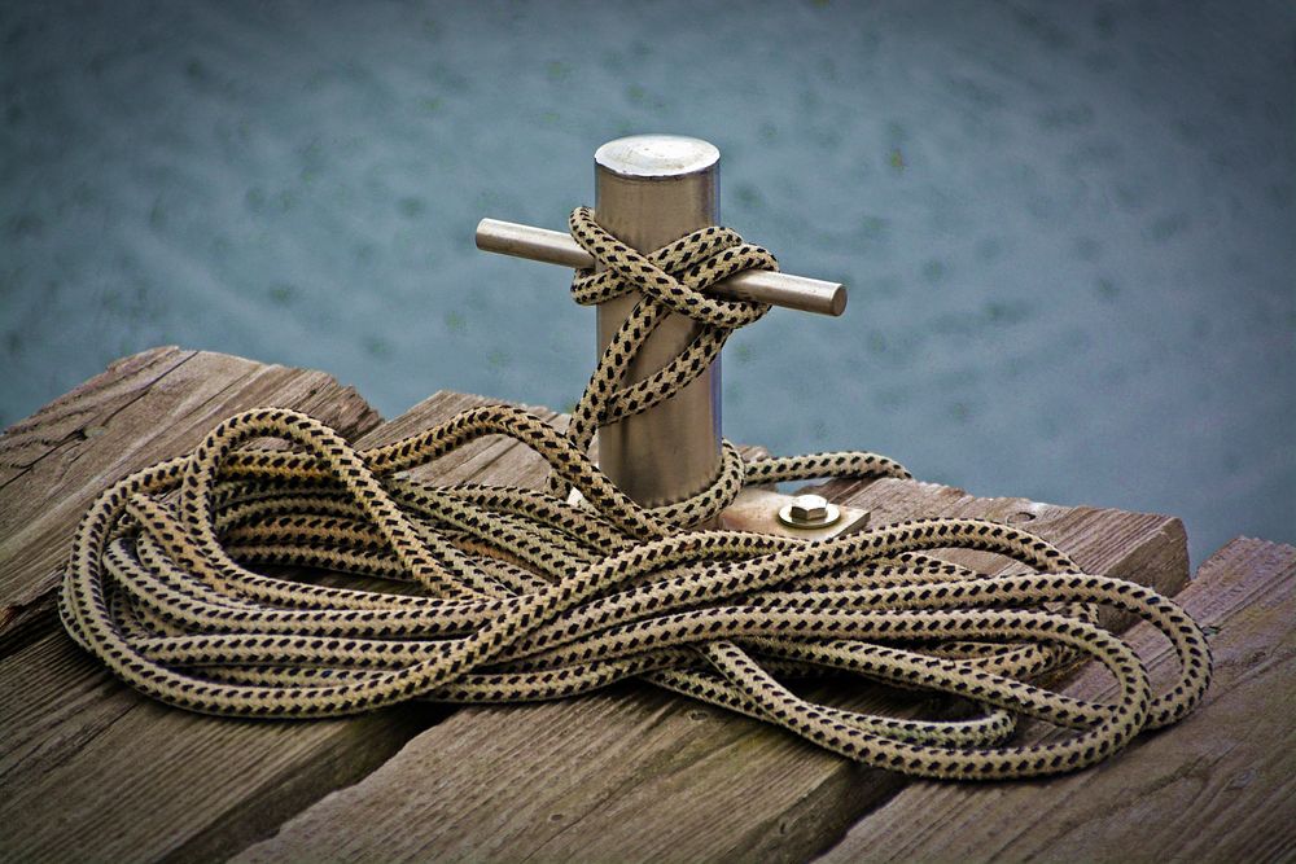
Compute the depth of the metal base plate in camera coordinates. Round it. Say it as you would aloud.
Five feet.
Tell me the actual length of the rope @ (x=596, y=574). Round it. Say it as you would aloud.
Two feet.
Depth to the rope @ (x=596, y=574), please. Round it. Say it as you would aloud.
Five feet.
